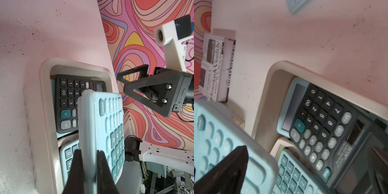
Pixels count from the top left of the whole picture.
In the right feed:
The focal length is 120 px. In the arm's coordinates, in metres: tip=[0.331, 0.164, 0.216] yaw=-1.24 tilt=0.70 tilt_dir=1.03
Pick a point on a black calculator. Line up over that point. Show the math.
Black calculator: at (322, 122)
Going straight down, the gripper lands at: (342, 124)
Gap right in the picture ≈ -0.032 m
Gap up in the picture ≈ -0.002 m
Picture right, in the arm's axes = (cos(yaw), sin(yaw)) = (cos(-1.24), sin(-1.24)) = (0.325, -0.946)
Picture up, in the arm's axes = (-sin(yaw), cos(yaw)) = (0.946, 0.325)
Move = gap right · picture right + gap up · picture up = -0.032 · (0.325, -0.946) + (-0.002) · (0.946, 0.325) = (-0.012, 0.030) m
Goal = tip + move = (0.331, 0.164) + (-0.012, 0.030) = (0.319, 0.194) m
Distance to move = √((-0.012)² + 0.030²) = 0.032 m
Lined up before the move (within 0.02 m)? 0.032 ≥ 0.02, so no
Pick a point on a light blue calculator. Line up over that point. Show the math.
Light blue calculator: at (211, 141)
Going straight down, the gripper lands at: (342, 124)
Gap right in the picture ≈ -0.110 m
Gap up in the picture ≈ -0.006 m
Picture right, in the arm's axes = (cos(yaw), sin(yaw)) = (cos(-1.24), sin(-1.24)) = (0.325, -0.946)
Picture up, in the arm's axes = (-sin(yaw), cos(yaw)) = (0.946, 0.325)
Move = gap right · picture right + gap up · picture up = -0.110 · (0.325, -0.946) + (-0.006) · (0.946, 0.325) = (-0.041, 0.102) m
Goal = tip + move = (0.331, 0.164) + (-0.041, 0.102) = (0.290, 0.266) m
Distance to move = √((-0.041)² + 0.102²) = 0.110 m
Lined up before the move (within 0.02 m)? 0.110 ≥ 0.02, so no
